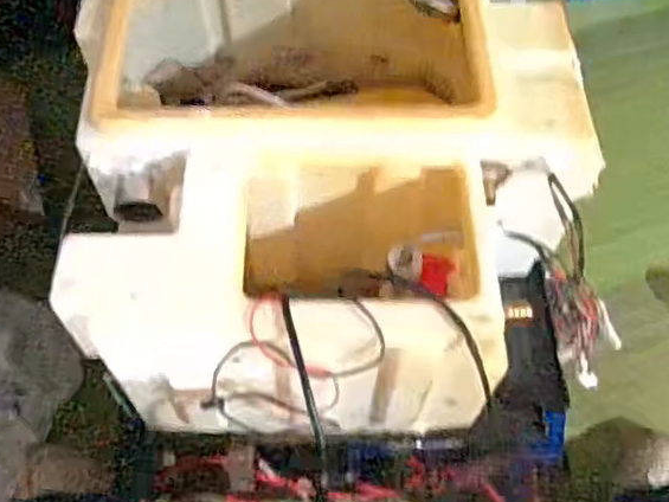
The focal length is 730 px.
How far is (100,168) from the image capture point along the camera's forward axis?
0.541 m

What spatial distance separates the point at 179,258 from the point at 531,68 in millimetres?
298

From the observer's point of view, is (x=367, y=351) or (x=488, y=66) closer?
(x=367, y=351)

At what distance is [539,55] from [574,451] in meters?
0.633

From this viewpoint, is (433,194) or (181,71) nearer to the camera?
(433,194)

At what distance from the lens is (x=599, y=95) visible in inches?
59.39

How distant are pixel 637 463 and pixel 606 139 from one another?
29.06 inches

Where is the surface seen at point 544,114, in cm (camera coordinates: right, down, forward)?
(15.3, -10.0, 52.8)

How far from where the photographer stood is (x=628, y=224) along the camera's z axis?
142.2 centimetres

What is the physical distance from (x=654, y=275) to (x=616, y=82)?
20.34 inches

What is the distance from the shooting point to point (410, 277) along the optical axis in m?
0.542

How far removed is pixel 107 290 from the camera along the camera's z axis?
0.454 metres

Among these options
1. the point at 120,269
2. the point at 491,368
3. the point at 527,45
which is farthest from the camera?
the point at 527,45

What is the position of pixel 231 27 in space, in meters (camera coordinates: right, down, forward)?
(-0.108, -0.234, 0.747)

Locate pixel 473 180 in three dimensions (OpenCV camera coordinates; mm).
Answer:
(97, -50, 512)

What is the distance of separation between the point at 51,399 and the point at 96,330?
588 millimetres

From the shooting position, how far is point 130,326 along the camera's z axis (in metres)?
0.465

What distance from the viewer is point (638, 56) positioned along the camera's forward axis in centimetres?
148.1

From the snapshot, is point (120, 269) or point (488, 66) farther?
point (488, 66)

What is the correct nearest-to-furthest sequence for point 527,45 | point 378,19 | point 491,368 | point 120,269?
point 120,269
point 491,368
point 527,45
point 378,19

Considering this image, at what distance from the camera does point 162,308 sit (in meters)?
0.468

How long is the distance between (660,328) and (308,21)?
77.1cm

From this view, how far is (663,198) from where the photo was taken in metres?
1.368
